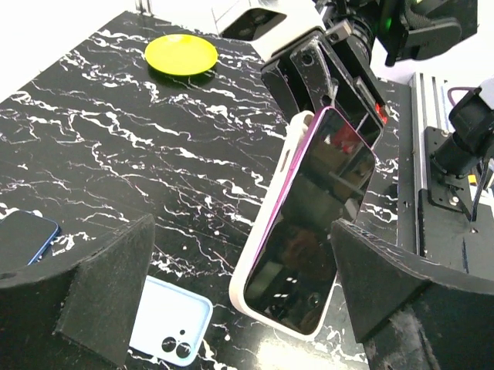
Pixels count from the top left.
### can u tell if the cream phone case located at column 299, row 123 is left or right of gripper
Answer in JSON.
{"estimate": "right"}

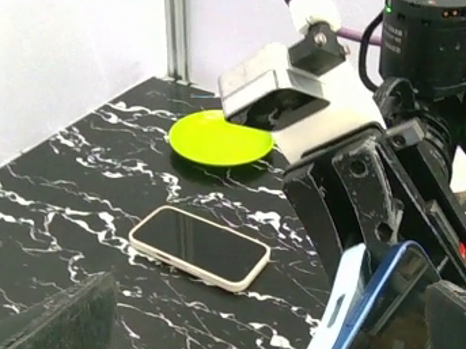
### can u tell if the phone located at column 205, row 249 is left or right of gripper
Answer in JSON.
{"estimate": "left"}

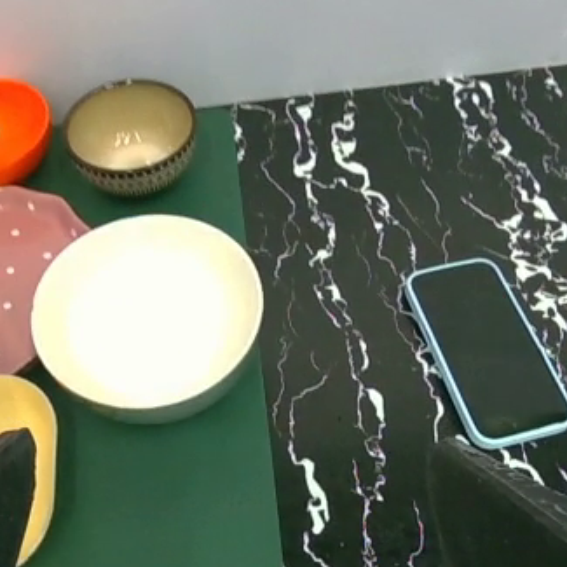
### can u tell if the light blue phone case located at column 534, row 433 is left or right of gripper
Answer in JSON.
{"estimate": "right"}

